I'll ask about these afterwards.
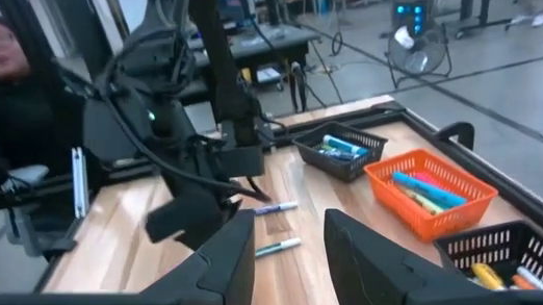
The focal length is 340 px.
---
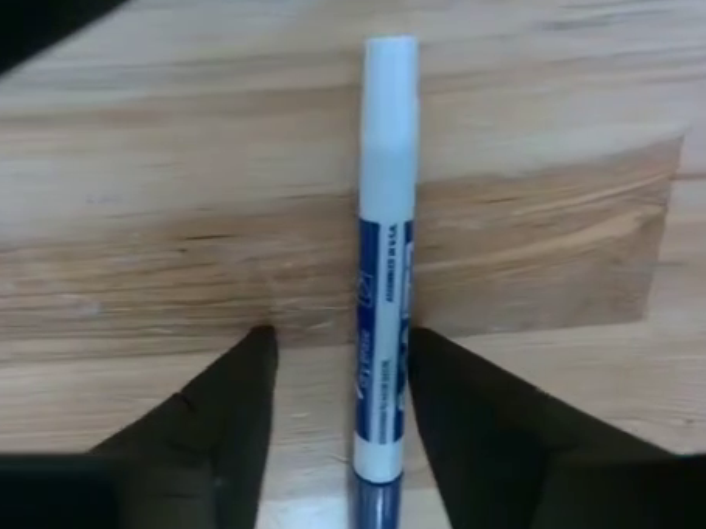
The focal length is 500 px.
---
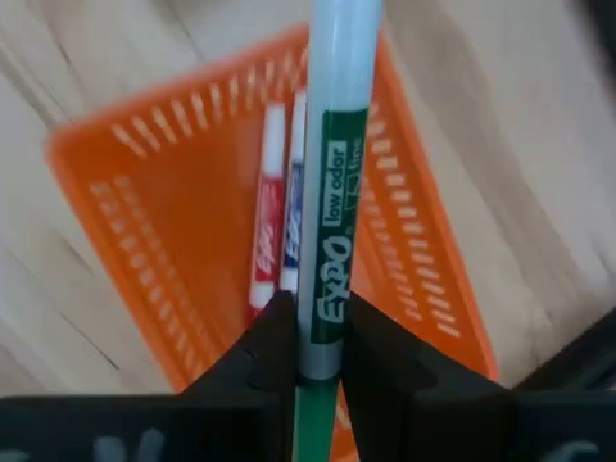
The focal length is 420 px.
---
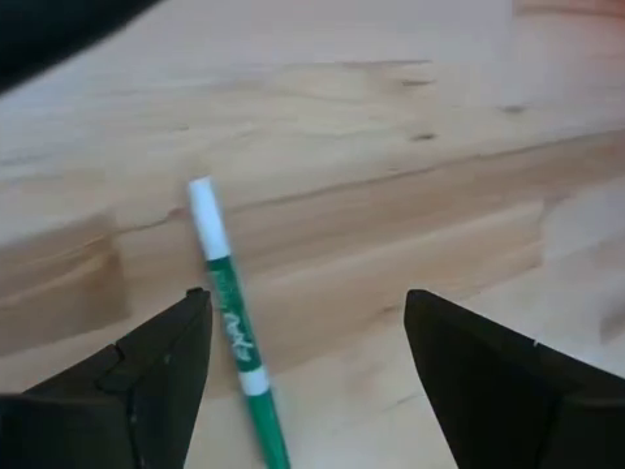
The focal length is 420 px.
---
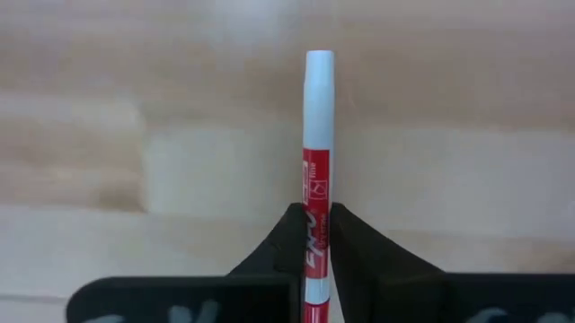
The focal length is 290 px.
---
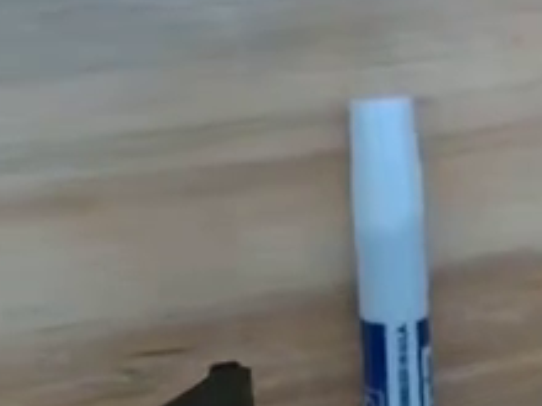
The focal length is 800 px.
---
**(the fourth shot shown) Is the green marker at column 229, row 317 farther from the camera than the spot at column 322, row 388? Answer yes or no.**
no

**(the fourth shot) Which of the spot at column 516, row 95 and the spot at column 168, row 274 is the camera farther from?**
the spot at column 516, row 95

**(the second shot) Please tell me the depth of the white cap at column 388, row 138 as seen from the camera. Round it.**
approx. 8 cm

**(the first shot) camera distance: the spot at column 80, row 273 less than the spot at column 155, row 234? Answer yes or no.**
no

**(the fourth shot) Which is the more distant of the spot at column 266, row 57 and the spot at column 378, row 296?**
the spot at column 378, row 296

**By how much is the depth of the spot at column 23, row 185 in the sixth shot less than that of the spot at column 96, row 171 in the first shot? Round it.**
63 cm

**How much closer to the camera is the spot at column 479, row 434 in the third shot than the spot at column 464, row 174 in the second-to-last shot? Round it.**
7 cm

